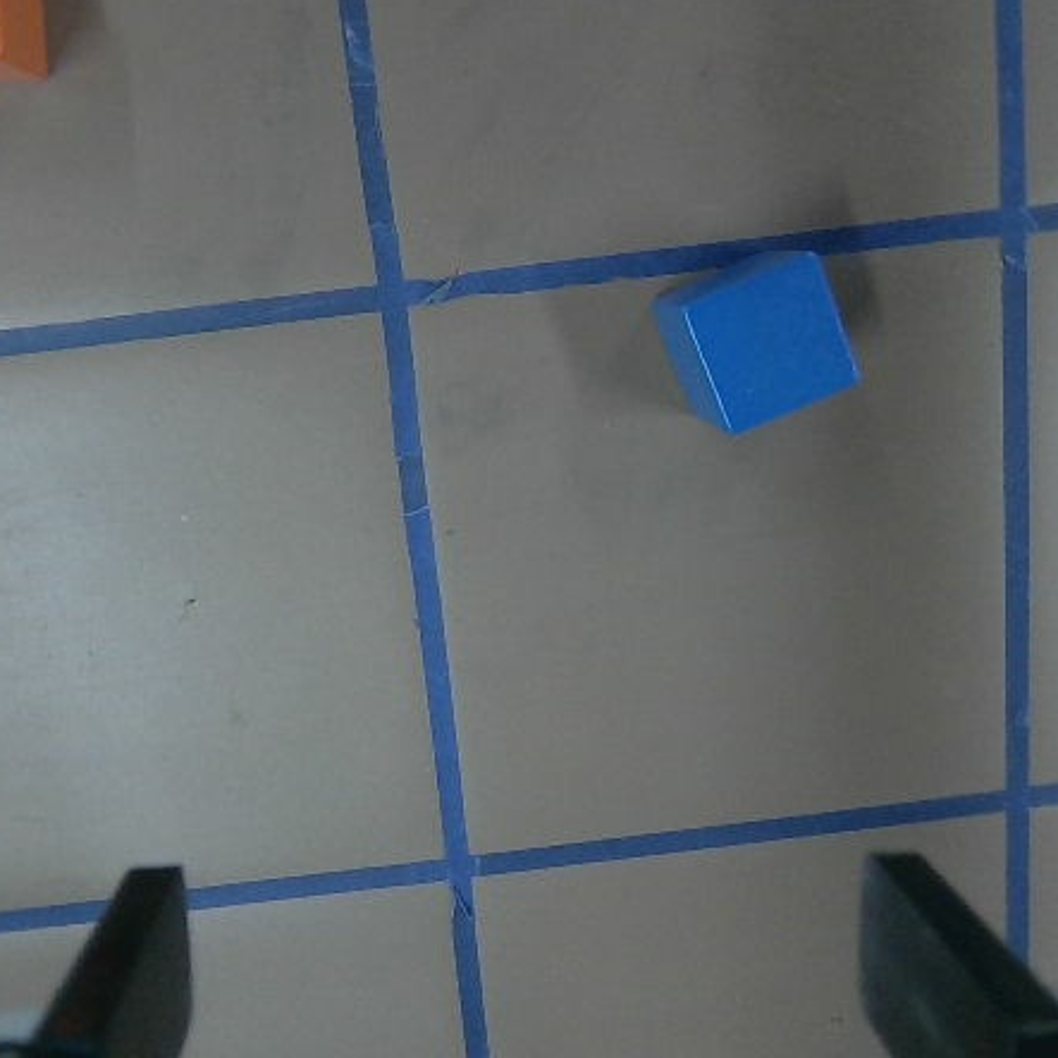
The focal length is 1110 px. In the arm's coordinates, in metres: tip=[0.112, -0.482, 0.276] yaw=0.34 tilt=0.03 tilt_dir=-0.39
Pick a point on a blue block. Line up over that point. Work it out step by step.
Blue block: at (755, 340)
Going straight down, the gripper lands at: (450, 537)
Gap right in the image ≈ 0.103 m
Gap up in the image ≈ 0.076 m
Image right, in the arm's axes = (cos(yaw), sin(yaw)) = (cos(0.34), sin(0.34)) = (0.943, 0.333)
Image up, in the arm's axes = (-sin(yaw), cos(yaw)) = (-0.333, 0.943)
Move = gap right × image right + gap up × image up = 0.103 × (0.943, 0.333) + 0.076 × (-0.333, 0.943) = (0.072, 0.106) m
Target = tip + move = (0.112, -0.482) + (0.072, 0.106) = (0.184, -0.376) m
Distance to move = √(0.072² + 0.106²) = 0.128 m
Already lined up (within 0.02 m)? 0.128 ≥ 0.02, so no
